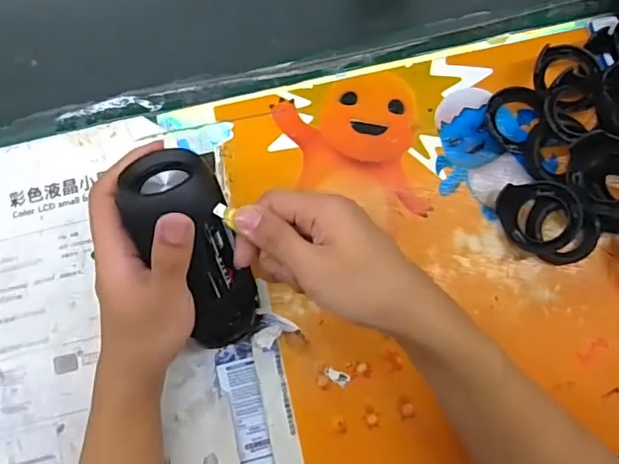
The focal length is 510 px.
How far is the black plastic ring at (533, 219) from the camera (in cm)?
43.1
